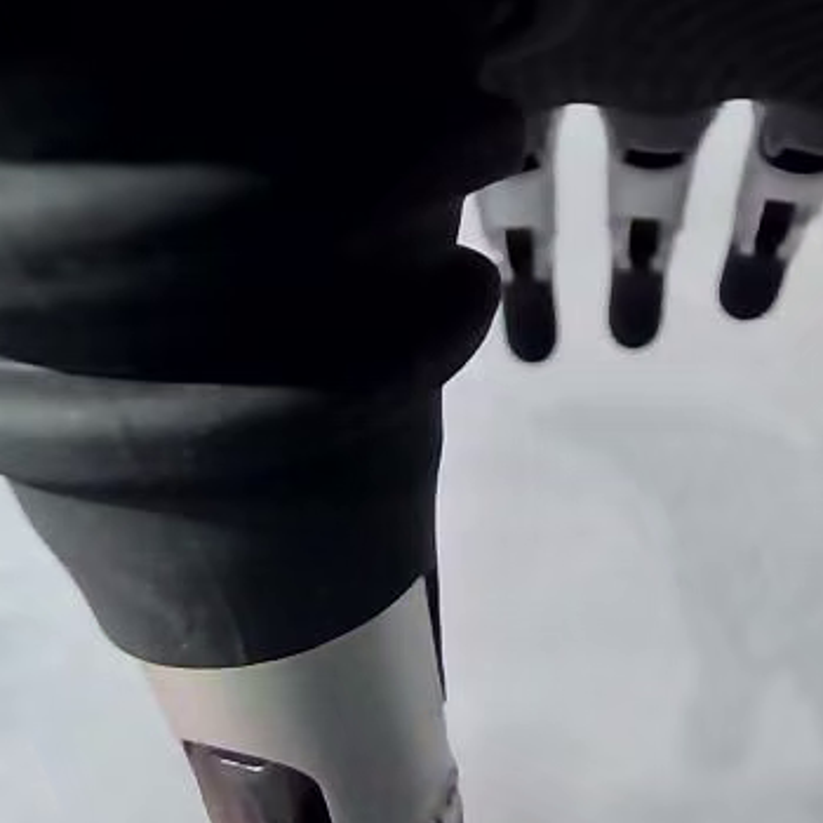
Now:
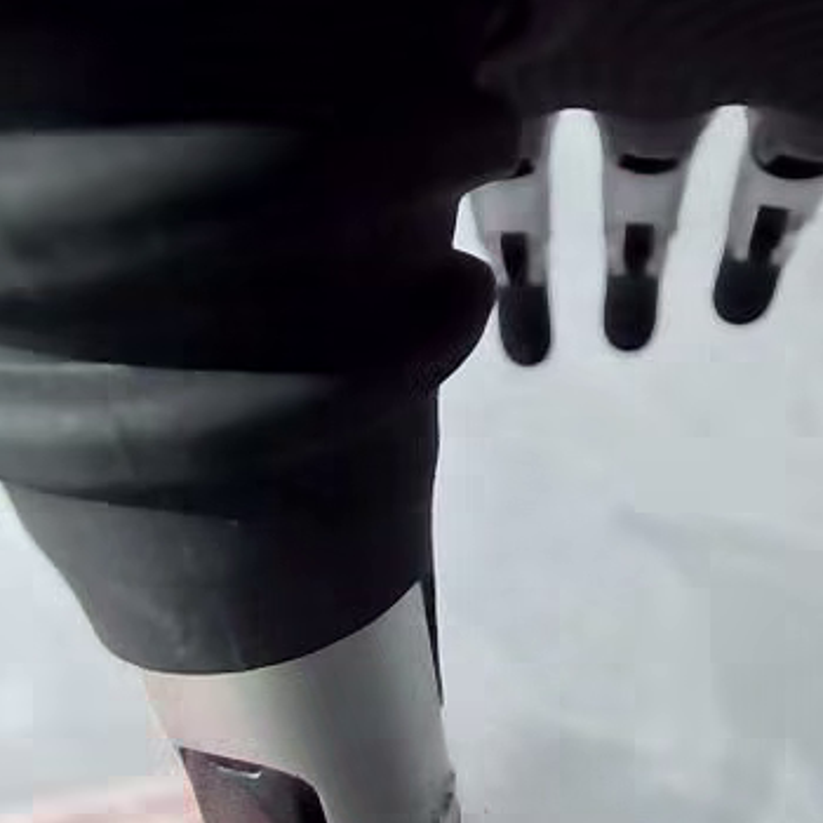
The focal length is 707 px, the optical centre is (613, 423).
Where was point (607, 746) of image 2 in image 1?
[738, 685]
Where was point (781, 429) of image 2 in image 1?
out of view
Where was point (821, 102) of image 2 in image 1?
on the gripper
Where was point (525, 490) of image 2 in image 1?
[700, 391]
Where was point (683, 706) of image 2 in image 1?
out of view
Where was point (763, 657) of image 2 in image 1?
out of view
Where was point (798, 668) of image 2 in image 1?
out of view
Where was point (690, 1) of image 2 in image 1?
on the gripper
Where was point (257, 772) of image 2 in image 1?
on the gripper
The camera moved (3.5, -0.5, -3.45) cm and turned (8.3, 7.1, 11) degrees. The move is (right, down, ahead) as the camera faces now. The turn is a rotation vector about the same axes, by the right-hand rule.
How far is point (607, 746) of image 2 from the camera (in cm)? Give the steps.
Match in image 1: (738, 685)
Lens distortion: small
With the camera's turn undone = (738, 685) rotated by (-8.3, -7.1, -11) degrees = (714, 780)
Disparity in x = 714 - 607 = 107 px
Pixels from centre = 714 - 613 = 101 px
Depth = (focal length * move right - pixels from centre * move ahead) / disparity = (707 * 3.5 - 101 * (-3.45)) / 107 = (2474.5 - (-348.45)) / 107 = 2822.95 / 107 = 26.4 cm
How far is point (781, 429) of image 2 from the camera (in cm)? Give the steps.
Match in image 1: out of view, so can't triangulate
Depth by eye ~ 35.6 cm
